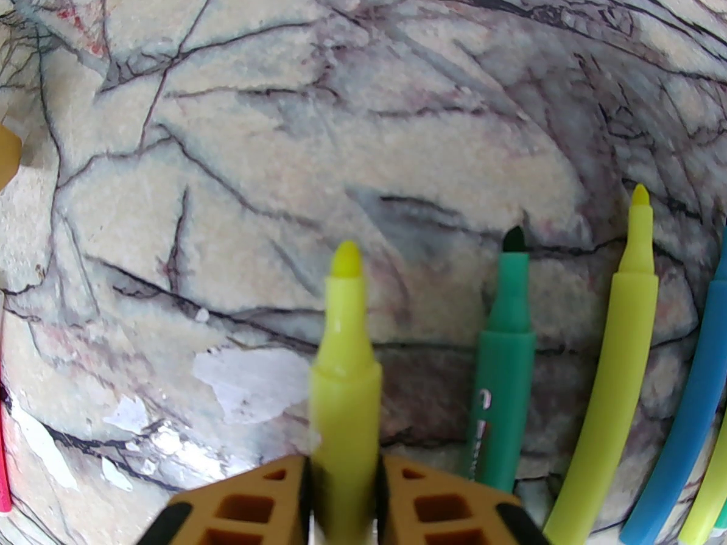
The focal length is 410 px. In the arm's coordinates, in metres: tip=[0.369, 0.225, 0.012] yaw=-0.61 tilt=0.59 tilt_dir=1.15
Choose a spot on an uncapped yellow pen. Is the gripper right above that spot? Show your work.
Uncapped yellow pen: pixel (344, 335)
Spot straight below the gripper: (355, 440)
Error right in the picture ≈ -0.001 m
Error up in the picture ≈ 0.027 m
Picture right, in the arm's axes = (cos(yaw), sin(yaw)) = (cos(-0.61), sin(-0.61)) = (0.820, -0.573)
Picture up, in the arm's axes = (-sin(yaw), cos(yaw)) = (0.573, 0.820)
Move = error right * picture right + error up * picture up = -0.001 * (0.820, -0.573) + 0.027 * (0.573, 0.820) = (0.015, 0.023) m
Goal = tip + move = (0.369, 0.225) + (0.015, 0.023) = (0.384, 0.248) m
Length of the move = sqrt(0.015^2 + 0.023^2) = 0.027 m
Lined up (within 0.02 m)? 0.027 >= 0.02, so no
